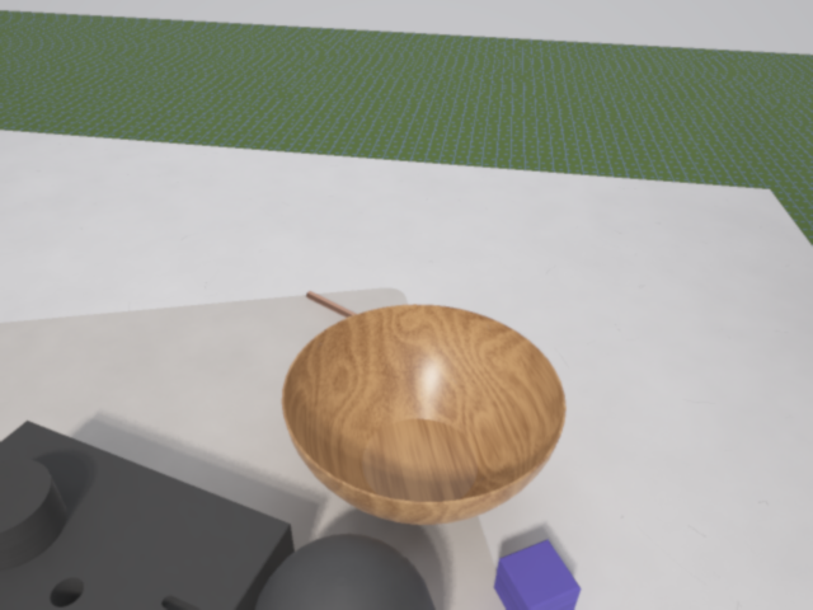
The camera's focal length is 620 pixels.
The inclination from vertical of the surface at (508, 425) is 41 degrees.
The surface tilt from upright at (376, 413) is 49 degrees.
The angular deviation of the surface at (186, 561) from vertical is 90 degrees.
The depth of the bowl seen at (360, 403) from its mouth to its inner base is 54 millimetres.
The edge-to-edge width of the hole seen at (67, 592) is 11 millimetres.
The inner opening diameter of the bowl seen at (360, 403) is 130 millimetres.
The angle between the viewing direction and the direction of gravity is 54 degrees.
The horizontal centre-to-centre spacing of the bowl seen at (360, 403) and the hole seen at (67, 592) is 161 millimetres.
